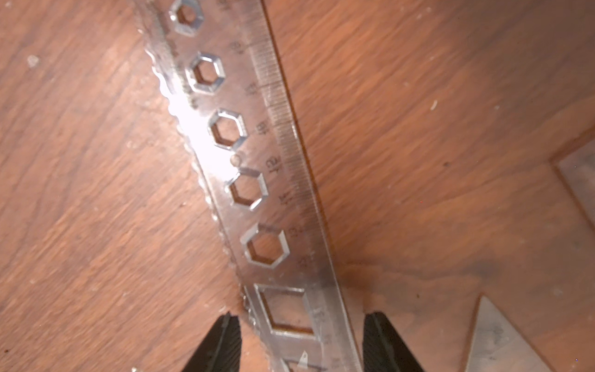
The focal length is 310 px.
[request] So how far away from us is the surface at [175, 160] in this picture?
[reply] 9.0 centimeters.
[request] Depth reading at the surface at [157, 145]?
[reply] 8.9 centimeters.
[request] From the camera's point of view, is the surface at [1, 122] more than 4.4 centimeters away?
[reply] Yes.
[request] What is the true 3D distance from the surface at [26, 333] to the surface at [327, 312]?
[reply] 10.6 centimeters.
